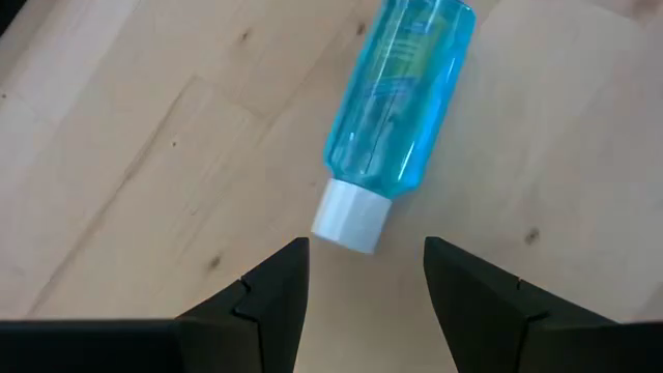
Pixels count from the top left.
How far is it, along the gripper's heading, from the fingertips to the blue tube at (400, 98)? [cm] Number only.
1.3

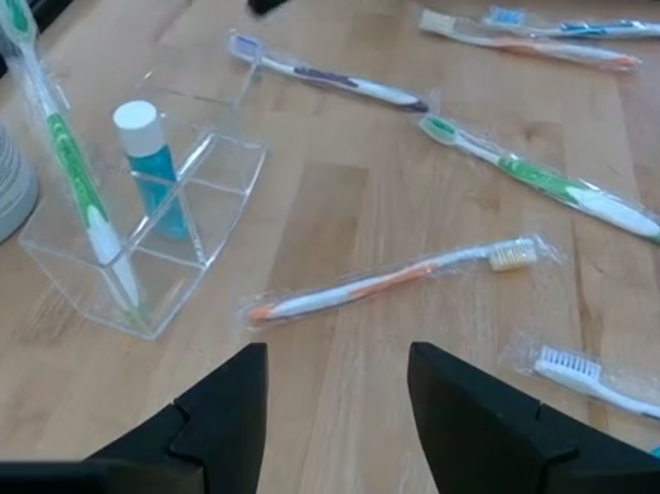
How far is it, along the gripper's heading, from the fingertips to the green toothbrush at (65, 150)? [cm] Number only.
15.8

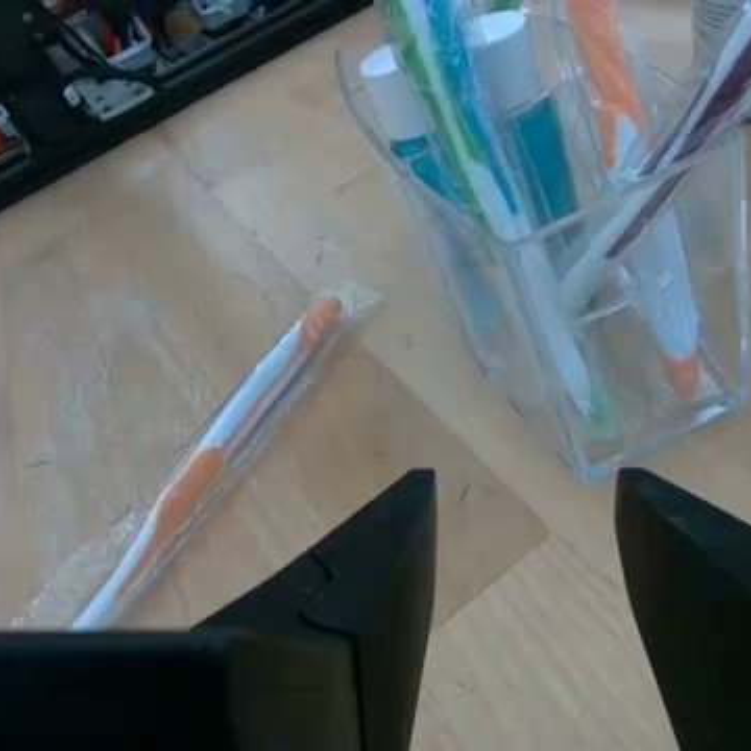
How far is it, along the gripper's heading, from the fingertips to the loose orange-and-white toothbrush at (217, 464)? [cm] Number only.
10.7

